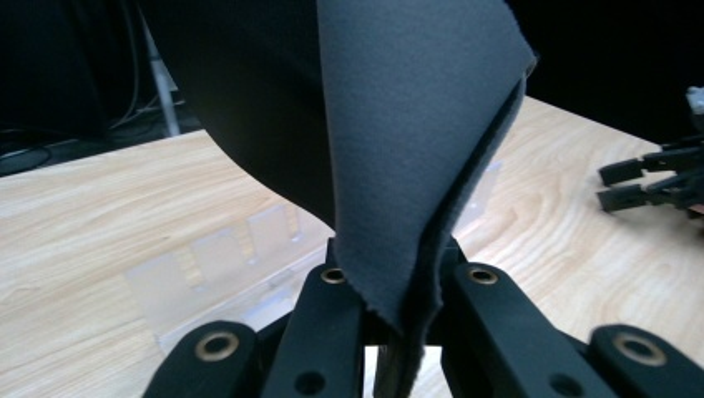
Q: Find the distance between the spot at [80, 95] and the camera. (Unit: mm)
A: 1171 millimeters
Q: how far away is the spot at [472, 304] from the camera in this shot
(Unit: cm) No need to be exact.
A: 7 centimeters
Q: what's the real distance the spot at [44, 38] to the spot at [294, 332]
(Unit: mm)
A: 1422 millimeters
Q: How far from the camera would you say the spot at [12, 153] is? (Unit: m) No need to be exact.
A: 1.32 meters
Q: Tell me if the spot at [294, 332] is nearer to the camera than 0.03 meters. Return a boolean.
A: false
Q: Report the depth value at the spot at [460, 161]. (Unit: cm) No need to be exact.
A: 7 centimeters
